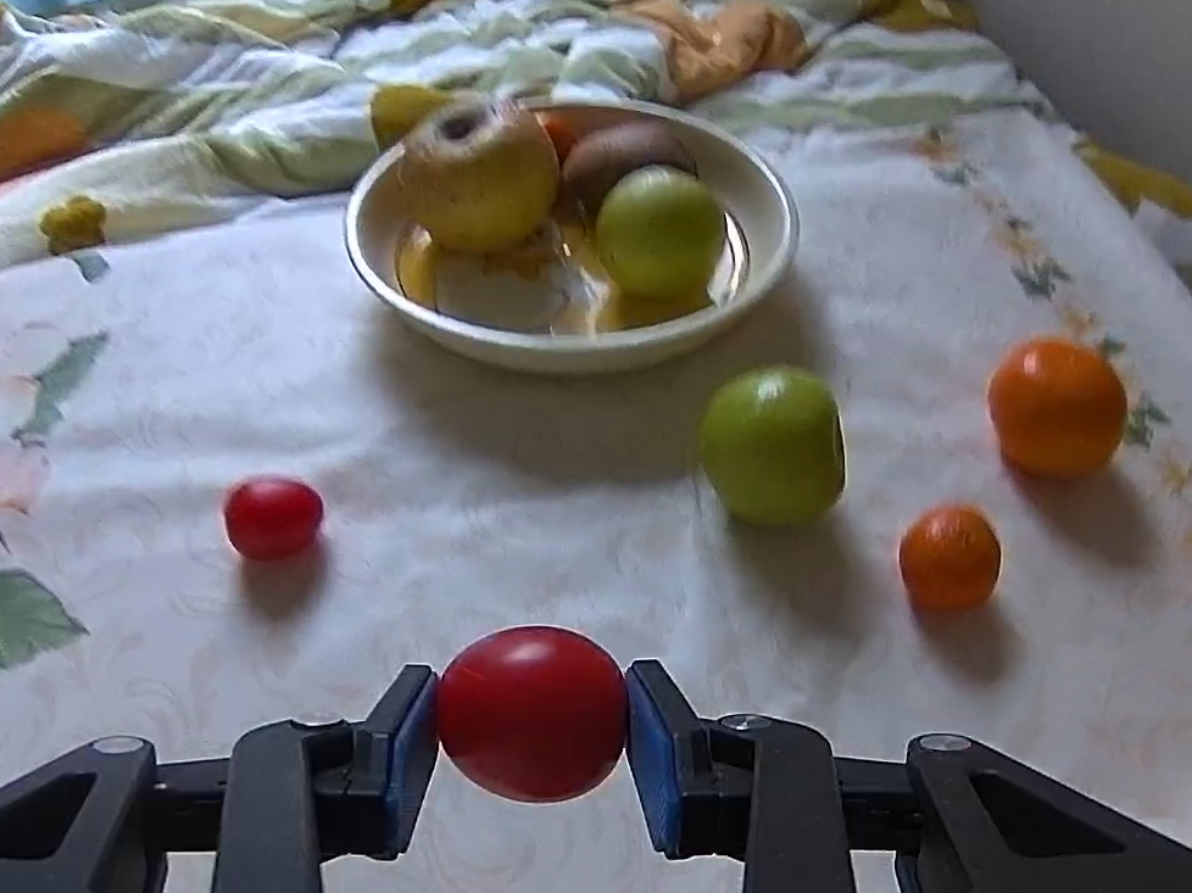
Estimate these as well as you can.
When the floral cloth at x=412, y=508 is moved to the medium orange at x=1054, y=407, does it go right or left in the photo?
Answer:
right
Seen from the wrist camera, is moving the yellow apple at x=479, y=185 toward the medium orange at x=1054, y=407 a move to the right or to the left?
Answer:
right
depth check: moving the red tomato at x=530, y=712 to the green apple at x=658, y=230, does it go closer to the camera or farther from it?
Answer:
farther
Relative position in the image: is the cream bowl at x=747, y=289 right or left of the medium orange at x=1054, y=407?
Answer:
left
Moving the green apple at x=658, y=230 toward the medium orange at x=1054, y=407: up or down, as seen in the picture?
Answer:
down
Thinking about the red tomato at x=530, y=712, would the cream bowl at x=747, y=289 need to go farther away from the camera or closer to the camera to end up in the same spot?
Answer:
closer
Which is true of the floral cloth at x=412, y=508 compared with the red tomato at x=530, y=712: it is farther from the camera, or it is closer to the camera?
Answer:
farther
